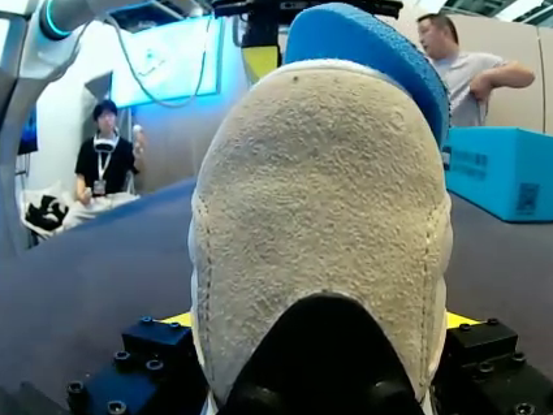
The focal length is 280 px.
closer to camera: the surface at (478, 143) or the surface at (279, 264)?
surface at (279, 264)
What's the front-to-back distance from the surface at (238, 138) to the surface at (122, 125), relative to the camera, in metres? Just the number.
1.989
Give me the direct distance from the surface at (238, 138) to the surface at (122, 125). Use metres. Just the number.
2.502
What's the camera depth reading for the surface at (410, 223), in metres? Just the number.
0.058
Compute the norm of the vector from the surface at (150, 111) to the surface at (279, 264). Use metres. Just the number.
2.436
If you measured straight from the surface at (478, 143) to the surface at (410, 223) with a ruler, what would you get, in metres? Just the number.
0.462
